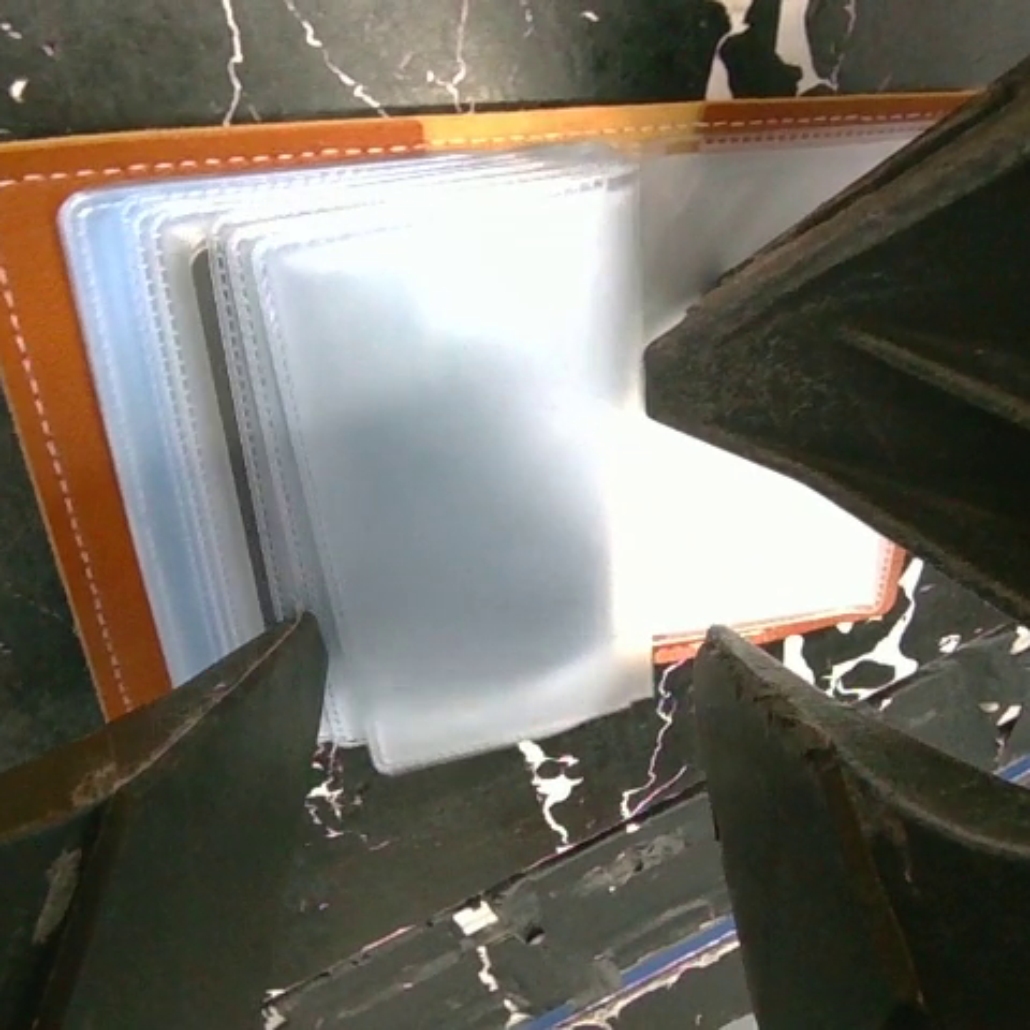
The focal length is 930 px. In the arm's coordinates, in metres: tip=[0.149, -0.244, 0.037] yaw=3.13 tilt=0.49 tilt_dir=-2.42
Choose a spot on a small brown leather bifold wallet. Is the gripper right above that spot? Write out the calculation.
Small brown leather bifold wallet: pixel (327, 312)
Where the gripper would land: (482, 604)
Error right in the picture ≈ -0.021 m
Error up in the picture ≈ 0.053 m
Picture right, in the arm's axes = (cos(yaw), sin(yaw)) = (cos(3.13), sin(3.13)) = (-1.000, 0.012)
Picture up, in the arm's axes = (-sin(yaw), cos(yaw)) = (-0.012, -1.000)
Move = error right · picture right + error up · picture up = -0.021 · (-1.000, 0.012) + 0.053 · (-0.012, -1.000) = (0.020, -0.053) m
Target = tip + move = (0.149, -0.244) + (0.020, -0.053) = (0.169, -0.297) m
Distance to move = √(0.020² + (-0.053)²) = 0.057 m
Lined up (within 0.02 m)? 0.057 ≥ 0.02, so no
